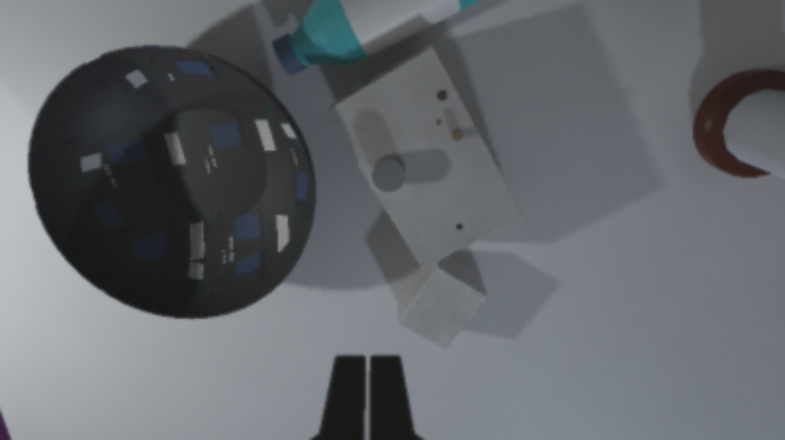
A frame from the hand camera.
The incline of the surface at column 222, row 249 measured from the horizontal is 37 deg.
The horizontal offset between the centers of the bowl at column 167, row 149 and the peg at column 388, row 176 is 16.5 centimeters.
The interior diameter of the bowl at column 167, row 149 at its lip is 21.4 centimeters.
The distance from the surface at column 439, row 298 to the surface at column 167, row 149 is 27.8 centimeters.
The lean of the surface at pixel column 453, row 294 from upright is 90 deg.
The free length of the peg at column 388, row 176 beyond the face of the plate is 1.7 centimeters.
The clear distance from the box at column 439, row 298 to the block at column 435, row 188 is 1.6 centimeters.
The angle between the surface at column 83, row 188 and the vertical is 34 deg.
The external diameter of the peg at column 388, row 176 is 2.5 centimeters.
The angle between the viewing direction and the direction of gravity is 21 deg.
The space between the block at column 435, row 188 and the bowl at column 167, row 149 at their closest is 2.4 centimeters.
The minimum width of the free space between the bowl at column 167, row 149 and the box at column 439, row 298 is 11.3 centimeters.
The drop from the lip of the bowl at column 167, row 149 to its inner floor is 7.7 centimeters.
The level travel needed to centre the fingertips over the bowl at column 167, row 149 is 16.5 centimeters.
